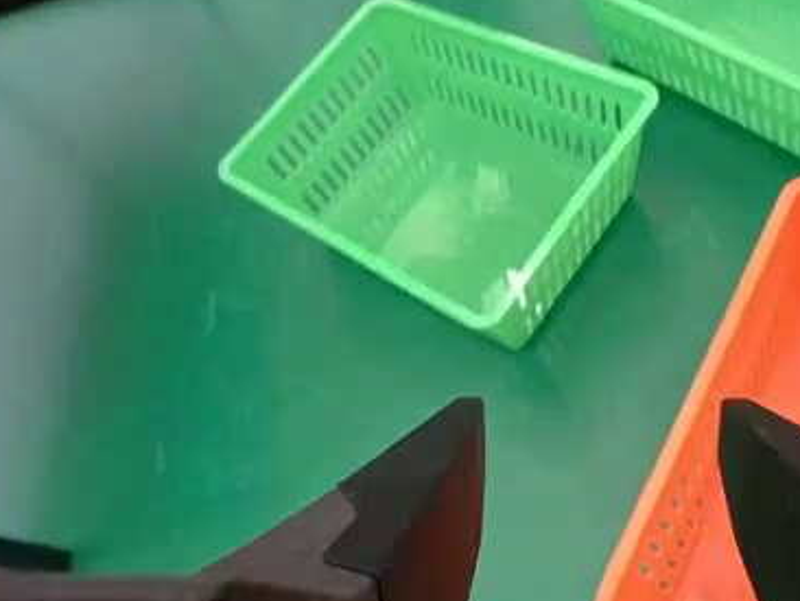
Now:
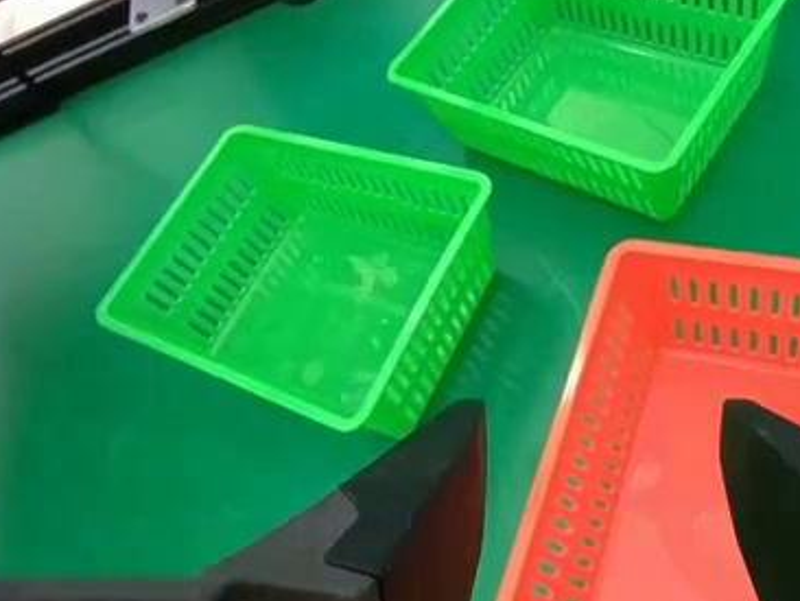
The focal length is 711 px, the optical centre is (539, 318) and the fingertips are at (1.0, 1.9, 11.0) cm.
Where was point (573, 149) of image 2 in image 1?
[749, 73]
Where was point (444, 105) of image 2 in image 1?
[606, 6]
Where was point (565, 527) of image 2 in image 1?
[695, 466]
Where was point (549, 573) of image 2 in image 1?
[674, 509]
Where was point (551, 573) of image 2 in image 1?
[676, 509]
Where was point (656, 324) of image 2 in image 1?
out of view
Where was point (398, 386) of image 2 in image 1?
[528, 293]
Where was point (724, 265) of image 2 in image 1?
out of view
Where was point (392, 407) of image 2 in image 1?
[518, 313]
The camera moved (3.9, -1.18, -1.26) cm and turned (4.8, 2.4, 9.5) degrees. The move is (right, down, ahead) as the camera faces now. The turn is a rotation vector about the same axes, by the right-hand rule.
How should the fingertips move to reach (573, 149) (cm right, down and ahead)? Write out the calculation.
In image 1: (749, 73)
Lens distortion: small
With the camera's turn undone = (749, 73) rotated by (-4.8, -2.4, -9.5) degrees = (675, 112)
Parallax in x = 675 - 573 = 102 px
Pixels from centre = 675 - 539 = 136 px
Depth = (focal length × move right - pixels from centre × move ahead) / parallax = (711 × 3.9 - 136 × (-1.26)) / 102 = (2772.9 - (-171.36)) / 102 = 2944.26 / 102 = 28.9 cm
Right of the camera = (x - centre x) × depth / focal length = (573 - 539) × 28.9 / 711 = 1.4 cm
Down from the camera = (y - centre y) × depth / focal length = (149 - 318) × 28.9 / 711 = -6.9 cm
Offset = (right, down, depth) - fingertips = (1.4, -6.9, 28.9) - (1.0, 1.9, 11.0) = (0.4, -8.8, 17.9) cm
Would the fingertips close on that exact spot? no
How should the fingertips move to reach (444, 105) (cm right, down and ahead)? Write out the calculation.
In image 1: (606, 6)
Lens distortion: small
With the camera's turn undone = (606, 6) rotated by (-4.8, -2.4, -9.5) degrees = (529, 71)
Parallax in x = 529 - 444 = 85 px
Pixels from centre = 529 - 539 = -10 px
Depth = (focal length × move right - pixels from centre × move ahead) / parallax = (711 × 3.9 - (-10) × (-1.26)) / 85 = (2772.9 - 12.6) / 85 = 2760.3 / 85 = 32.5 cm
Right of the camera = (x - centre x) × depth / focal length = (444 - 539) × 32.5 / 711 = -4.3 cm
Down from the camera = (y - centre y) × depth / focal length = (105 - 318) × 32.5 / 711 = -9.7 cm
Offset = (right, down, depth) - fingertips = (-4.3, -9.7, 32.5) - (1.0, 1.9, 11.0) = (-5.3, -11.6, 21.5) cm
Would the fingertips close on that exact spot? no
